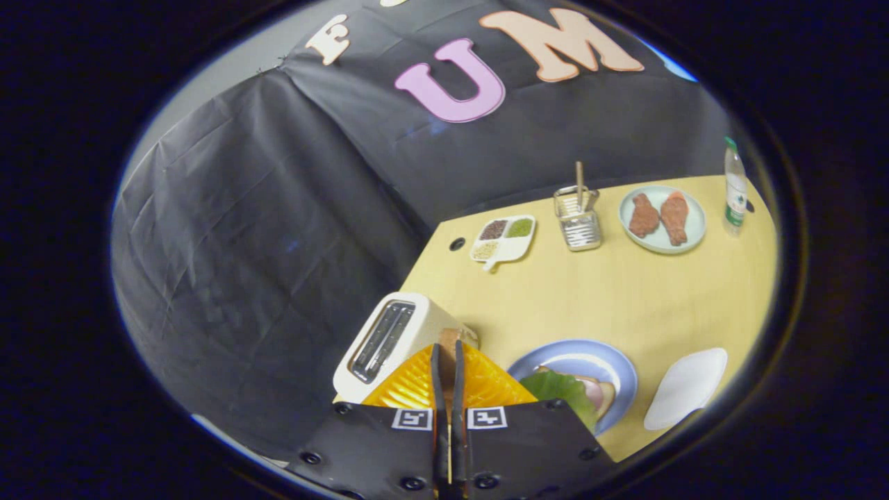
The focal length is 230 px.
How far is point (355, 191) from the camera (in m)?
0.802
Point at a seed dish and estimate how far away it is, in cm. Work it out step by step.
Location: (503, 239)
Edges: (470, 255), (535, 227)
Size in the image = √((535 − 470)² + (255 − 227)²) = 71 px
Physical size ≈ 18.1 cm
Depth = focal length × physical size ÷ size in the image = 230 × 18.1 ÷ 71 = 58.6 cm
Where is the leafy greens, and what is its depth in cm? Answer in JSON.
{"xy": [560, 389], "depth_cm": 22.3}
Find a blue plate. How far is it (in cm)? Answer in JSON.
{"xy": [611, 364], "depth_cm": 21.9}
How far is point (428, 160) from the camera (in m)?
0.727
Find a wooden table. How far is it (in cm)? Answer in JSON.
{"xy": [611, 298], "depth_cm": 30.8}
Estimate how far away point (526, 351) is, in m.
0.331
